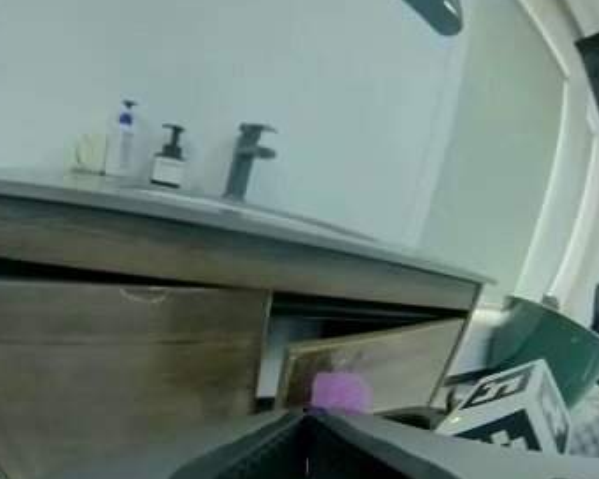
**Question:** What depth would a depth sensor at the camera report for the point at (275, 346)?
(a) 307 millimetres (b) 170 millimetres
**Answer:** (a) 307 millimetres

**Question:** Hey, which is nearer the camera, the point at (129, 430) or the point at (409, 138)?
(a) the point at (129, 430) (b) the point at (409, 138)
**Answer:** (a) the point at (129, 430)

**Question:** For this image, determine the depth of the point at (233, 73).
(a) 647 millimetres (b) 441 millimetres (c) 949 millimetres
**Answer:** (a) 647 millimetres

